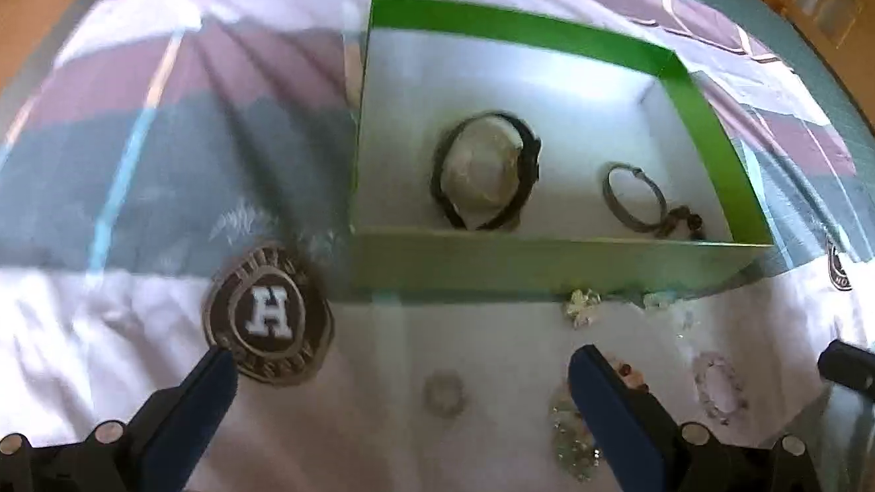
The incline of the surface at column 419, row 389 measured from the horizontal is 0°.
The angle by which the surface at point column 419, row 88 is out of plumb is 88°.
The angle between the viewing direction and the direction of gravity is 29°.
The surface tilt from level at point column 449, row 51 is 85°.
